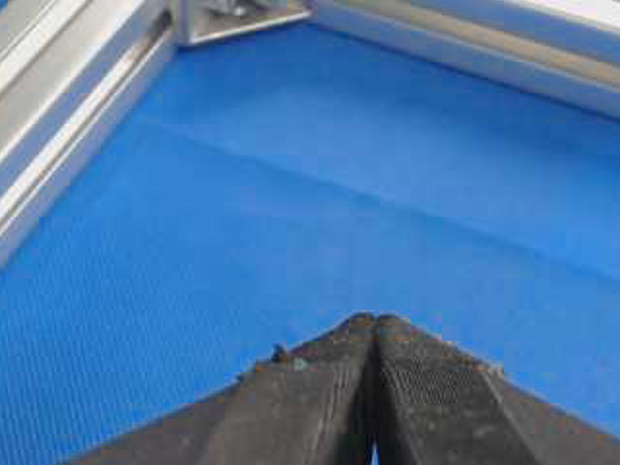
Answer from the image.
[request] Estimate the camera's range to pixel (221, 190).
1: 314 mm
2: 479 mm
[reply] 1
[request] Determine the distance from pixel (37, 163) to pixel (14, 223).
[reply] 18 mm
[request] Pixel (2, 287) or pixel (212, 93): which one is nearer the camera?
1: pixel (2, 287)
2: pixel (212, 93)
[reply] 1
